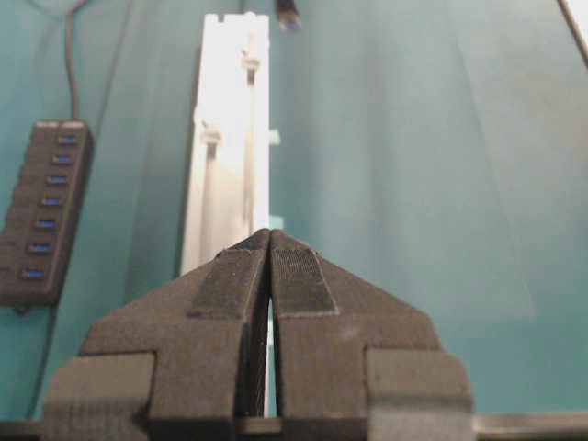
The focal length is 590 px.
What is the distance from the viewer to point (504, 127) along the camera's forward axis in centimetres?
52.8

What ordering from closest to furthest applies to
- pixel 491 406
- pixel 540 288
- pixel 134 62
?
1. pixel 491 406
2. pixel 540 288
3. pixel 134 62

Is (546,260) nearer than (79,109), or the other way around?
(546,260)

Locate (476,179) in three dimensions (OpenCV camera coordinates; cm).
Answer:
(16.2, -3.2, 48.9)

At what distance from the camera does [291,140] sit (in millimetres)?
508

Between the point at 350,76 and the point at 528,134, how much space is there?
17.1 cm

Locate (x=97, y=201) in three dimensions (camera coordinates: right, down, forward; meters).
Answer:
(-0.145, -0.013, 0.460)

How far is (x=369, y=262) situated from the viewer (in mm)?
437

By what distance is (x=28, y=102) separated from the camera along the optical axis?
0.52m

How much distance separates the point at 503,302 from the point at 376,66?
0.27 metres

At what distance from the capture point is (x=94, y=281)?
16.45 inches

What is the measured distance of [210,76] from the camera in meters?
0.53

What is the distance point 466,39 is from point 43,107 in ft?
1.37

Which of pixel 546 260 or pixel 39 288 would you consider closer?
pixel 39 288

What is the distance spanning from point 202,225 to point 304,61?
0.738ft

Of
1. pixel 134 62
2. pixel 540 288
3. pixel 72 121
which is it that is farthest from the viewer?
pixel 134 62

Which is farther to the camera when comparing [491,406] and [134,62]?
[134,62]

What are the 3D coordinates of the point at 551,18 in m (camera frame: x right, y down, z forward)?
(0.291, -0.216, 0.629)

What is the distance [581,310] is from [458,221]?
108 millimetres

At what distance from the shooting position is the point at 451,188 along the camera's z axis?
1.583 feet

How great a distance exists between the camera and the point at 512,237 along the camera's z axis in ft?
1.50

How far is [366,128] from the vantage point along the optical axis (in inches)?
20.48

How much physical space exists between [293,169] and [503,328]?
0.20 m
